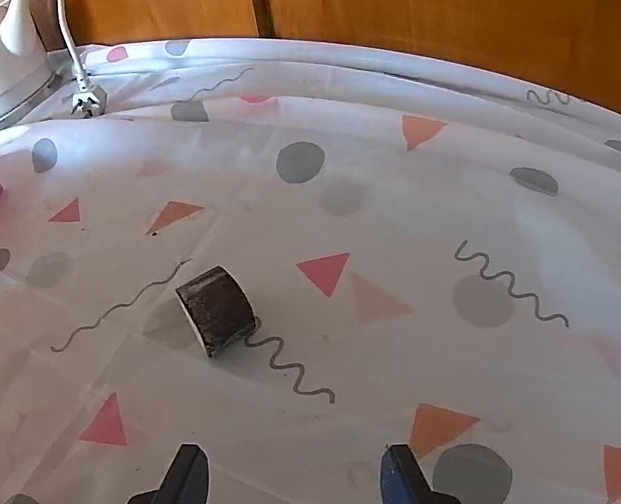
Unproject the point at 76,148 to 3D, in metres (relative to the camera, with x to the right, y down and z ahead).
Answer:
(-0.184, -0.090, 0.316)

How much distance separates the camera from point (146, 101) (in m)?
0.383

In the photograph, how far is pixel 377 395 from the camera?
0.565ft

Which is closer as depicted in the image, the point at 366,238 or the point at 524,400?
the point at 524,400

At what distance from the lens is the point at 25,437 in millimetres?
163

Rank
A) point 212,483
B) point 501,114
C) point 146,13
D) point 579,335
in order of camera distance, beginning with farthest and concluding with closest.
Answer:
point 146,13 > point 501,114 > point 579,335 > point 212,483

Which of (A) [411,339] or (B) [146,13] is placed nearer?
(A) [411,339]

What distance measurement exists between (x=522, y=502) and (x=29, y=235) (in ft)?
1.057

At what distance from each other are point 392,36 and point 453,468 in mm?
331

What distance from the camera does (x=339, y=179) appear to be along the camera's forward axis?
0.263m

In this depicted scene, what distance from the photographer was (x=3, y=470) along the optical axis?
0.150 metres

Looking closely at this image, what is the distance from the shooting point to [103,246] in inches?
9.78

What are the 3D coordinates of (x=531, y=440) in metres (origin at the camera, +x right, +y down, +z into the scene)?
(0.090, 0.071, 0.150)

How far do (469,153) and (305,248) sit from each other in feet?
0.357

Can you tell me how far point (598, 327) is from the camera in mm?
182

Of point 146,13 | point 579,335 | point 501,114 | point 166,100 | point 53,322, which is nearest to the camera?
point 579,335

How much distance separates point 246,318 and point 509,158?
0.560 ft

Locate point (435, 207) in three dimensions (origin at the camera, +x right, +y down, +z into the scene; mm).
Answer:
(69, -26, 242)

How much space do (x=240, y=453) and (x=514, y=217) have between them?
7.15 inches

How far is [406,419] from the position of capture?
163 millimetres

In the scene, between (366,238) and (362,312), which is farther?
(366,238)

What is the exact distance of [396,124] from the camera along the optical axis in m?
0.253

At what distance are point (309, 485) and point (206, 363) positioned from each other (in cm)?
7.2
